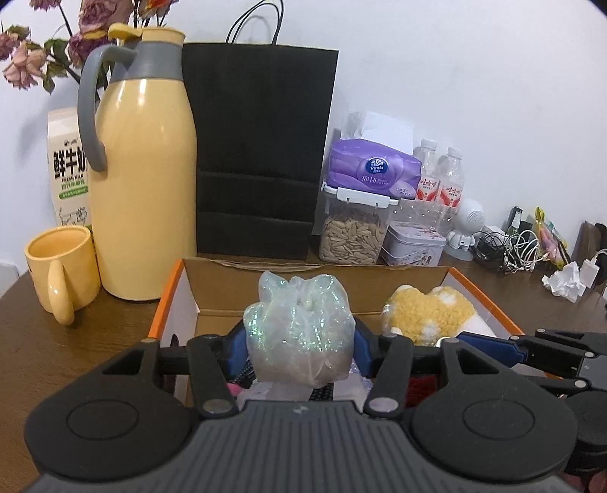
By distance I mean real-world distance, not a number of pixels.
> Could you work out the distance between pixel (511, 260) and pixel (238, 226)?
63.9 cm.
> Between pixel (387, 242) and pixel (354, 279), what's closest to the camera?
Pixel (354, 279).
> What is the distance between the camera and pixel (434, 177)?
50.4 cm.
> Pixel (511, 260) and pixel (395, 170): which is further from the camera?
Pixel (511, 260).
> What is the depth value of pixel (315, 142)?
37.8 cm.
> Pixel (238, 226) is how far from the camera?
42.3 cm.
